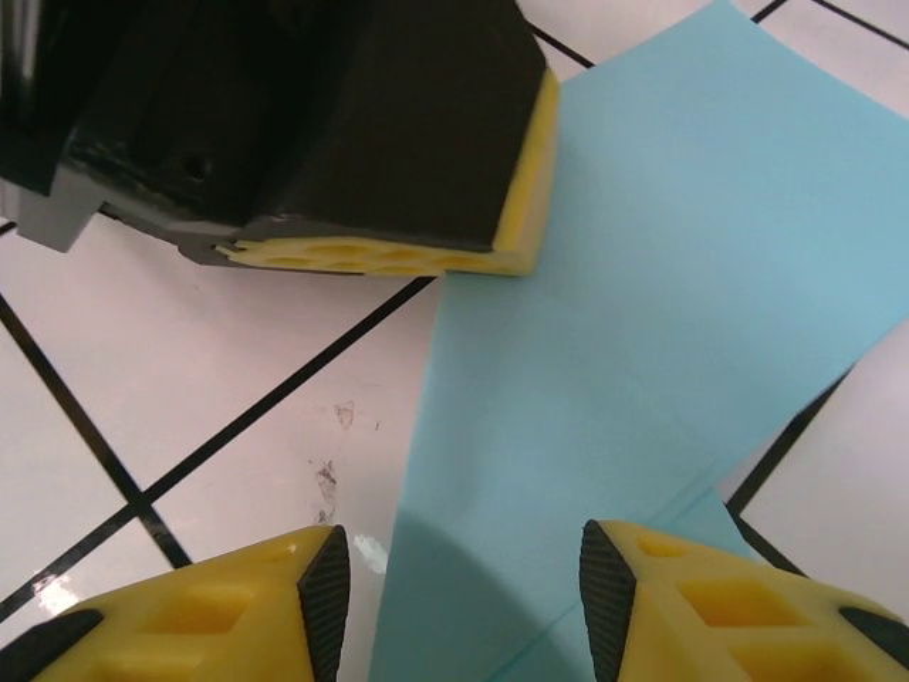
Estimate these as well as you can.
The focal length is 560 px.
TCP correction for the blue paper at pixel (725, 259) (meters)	0.08 to the right, 0.02 up
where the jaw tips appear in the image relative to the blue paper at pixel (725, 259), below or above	below
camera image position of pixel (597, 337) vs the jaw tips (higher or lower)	higher
